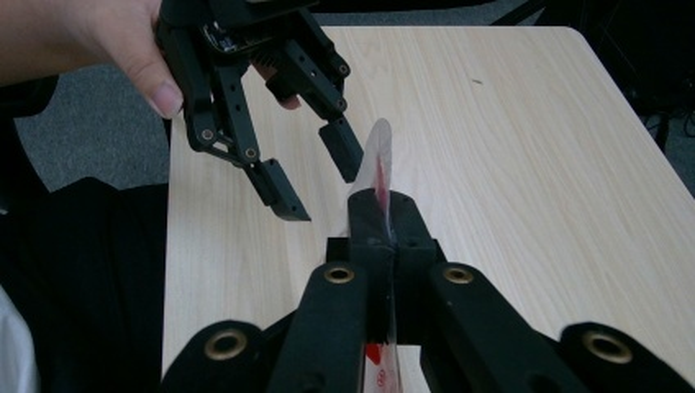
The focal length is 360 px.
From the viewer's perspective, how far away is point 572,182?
16.36 inches

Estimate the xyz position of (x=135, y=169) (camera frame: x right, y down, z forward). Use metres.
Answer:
(-0.603, -0.076, 1.010)

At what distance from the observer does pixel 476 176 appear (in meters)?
0.402

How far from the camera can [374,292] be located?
8.1 cm

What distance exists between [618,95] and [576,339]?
58.5 centimetres

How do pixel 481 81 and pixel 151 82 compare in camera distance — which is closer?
pixel 151 82

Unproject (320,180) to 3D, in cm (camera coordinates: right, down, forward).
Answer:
(-2.8, -1.6, 37.2)

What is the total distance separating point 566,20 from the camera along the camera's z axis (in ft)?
4.275

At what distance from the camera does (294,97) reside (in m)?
0.242

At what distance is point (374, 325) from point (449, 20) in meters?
1.623

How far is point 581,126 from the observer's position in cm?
45.8

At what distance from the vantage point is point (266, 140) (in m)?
0.386

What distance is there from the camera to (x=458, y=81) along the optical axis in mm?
466

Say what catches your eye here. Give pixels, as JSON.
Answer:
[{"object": "pouch", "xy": [379, 154]}]

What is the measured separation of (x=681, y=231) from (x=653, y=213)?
0.034 meters

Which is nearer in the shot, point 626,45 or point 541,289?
point 541,289

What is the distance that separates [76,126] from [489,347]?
1302 millimetres

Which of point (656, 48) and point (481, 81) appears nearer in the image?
point (481, 81)
